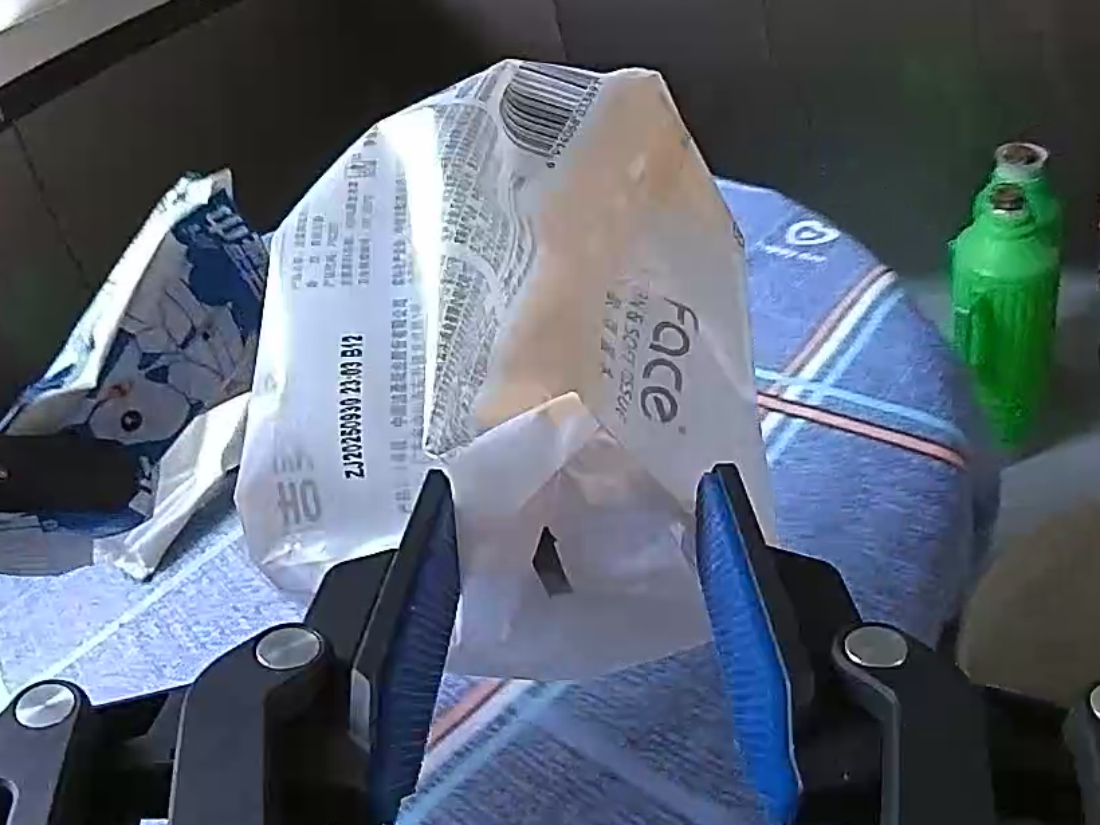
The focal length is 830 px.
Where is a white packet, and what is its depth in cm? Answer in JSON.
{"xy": [511, 289], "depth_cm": 12.9}
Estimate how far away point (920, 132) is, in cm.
110.9
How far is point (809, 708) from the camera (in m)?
0.069
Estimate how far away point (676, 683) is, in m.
0.223
